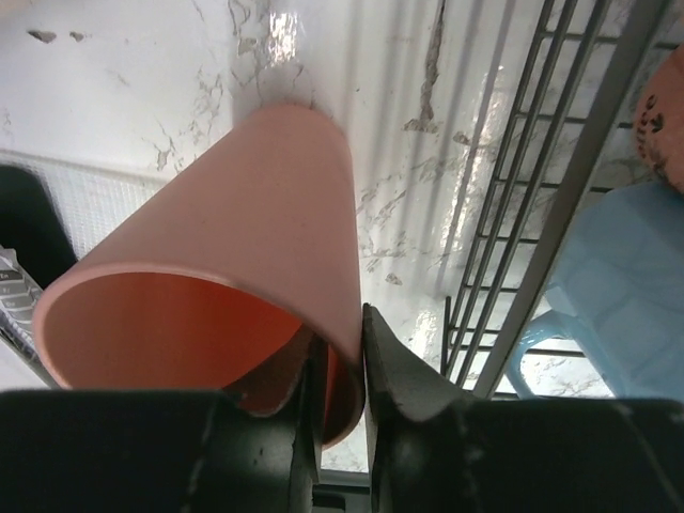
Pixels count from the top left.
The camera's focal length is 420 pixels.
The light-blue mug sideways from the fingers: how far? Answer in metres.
0.10 to the right
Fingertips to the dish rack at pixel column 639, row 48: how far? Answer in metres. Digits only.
0.11
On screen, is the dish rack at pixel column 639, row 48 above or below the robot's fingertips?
above
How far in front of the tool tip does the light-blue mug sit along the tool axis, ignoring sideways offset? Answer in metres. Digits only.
0.01
